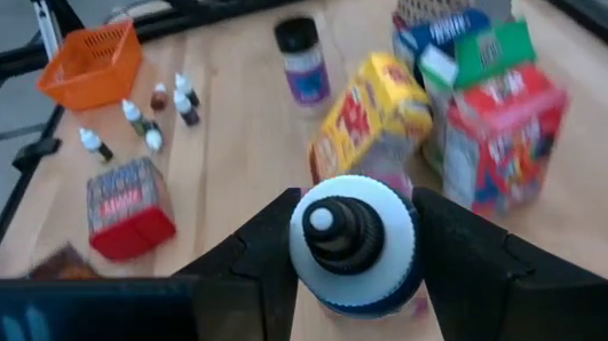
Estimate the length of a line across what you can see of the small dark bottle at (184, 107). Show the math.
True size ~ 4.8 cm
Endpoints: (174, 91), (195, 124)
Size in pixels = sqrt((195 - 174)**2 + (124 - 91)**2) = 39 px
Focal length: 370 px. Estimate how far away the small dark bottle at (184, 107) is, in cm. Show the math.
Depth = focal length * true size / size in pixels = 370 * 4.8 / 39 = 45.5 cm
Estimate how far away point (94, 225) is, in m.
0.33
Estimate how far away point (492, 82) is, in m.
0.25
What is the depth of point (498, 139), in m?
0.24
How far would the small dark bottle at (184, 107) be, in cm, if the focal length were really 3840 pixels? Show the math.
Depth = focal length * true size / size in pixels = 3840 * 4.8 / 39 = 472.6 cm
